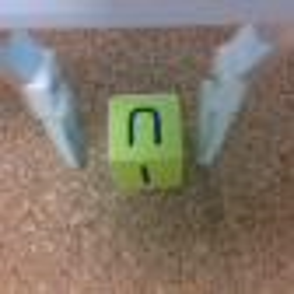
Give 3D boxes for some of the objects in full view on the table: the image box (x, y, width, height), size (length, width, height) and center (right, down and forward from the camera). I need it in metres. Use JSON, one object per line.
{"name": "yellow-green cube", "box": [108, 94, 74, 95], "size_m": [0.034, 0.032, 0.034], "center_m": [0.000, -0.001, 0.178]}

